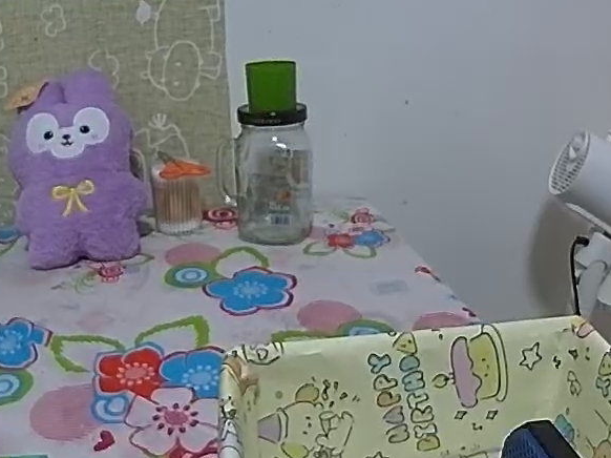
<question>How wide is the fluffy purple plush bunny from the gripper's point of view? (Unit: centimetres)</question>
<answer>12.2</answer>
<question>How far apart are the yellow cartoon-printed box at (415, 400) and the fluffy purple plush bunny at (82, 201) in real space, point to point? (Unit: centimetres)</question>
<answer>42.4</answer>
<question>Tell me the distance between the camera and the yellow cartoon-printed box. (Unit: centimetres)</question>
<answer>31.5</answer>
